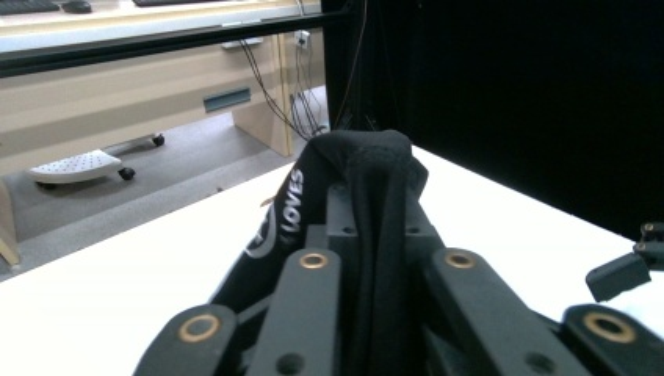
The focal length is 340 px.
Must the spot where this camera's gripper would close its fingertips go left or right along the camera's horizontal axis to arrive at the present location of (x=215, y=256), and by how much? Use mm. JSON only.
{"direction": "left", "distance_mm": 140}

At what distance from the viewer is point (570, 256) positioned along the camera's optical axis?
369 mm

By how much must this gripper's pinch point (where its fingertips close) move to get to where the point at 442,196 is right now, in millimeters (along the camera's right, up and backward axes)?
(140, -4, -350)

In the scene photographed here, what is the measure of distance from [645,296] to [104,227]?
5.218 feet

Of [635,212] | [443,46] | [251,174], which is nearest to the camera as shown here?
[635,212]

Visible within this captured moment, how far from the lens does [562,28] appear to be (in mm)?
977

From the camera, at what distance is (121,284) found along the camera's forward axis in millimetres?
346

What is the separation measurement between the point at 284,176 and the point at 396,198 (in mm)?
464

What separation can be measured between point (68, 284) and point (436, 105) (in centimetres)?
136.6

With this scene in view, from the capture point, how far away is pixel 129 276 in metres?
0.35

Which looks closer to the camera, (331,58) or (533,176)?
(533,176)

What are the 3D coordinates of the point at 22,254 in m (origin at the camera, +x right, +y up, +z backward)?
(-1.127, -0.242, -1.228)

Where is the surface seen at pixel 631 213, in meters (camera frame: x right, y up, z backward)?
(0.886, -0.076, -0.997)

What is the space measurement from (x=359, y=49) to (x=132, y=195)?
1.19m

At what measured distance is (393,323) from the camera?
0.239ft

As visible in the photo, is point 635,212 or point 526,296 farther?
point 635,212

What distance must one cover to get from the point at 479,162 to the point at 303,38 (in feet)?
3.06

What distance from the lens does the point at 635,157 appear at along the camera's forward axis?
37.36 inches

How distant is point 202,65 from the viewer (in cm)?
132.9

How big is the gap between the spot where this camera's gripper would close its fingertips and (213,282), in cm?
28.2

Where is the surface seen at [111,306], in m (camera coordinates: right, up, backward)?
(-0.212, -0.114, -0.324)

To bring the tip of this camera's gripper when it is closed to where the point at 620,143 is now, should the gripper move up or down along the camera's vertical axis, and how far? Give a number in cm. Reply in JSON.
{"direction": "up", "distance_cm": 13.5}

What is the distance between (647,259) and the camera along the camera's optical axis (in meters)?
0.24

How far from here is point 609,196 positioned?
3.360 feet

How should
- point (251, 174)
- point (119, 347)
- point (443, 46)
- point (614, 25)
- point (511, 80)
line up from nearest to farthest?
point (119, 347) < point (614, 25) < point (511, 80) < point (443, 46) < point (251, 174)

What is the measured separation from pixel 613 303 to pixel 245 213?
1.351 feet

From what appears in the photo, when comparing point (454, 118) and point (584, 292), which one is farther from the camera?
point (454, 118)
